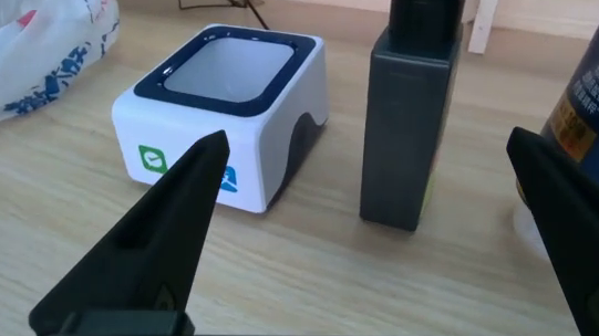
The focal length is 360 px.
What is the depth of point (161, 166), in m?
0.203
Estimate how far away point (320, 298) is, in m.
0.167
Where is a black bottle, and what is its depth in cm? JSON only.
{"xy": [415, 51], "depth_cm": 14.4}
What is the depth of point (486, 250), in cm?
18.9
